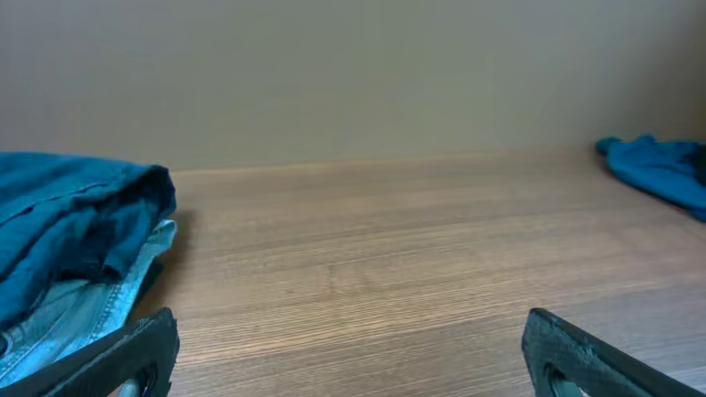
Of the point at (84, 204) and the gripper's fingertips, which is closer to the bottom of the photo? the gripper's fingertips
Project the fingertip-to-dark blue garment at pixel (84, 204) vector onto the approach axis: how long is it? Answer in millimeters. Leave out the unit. 197
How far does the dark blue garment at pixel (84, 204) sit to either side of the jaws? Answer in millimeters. 228 left
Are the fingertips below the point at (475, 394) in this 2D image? no
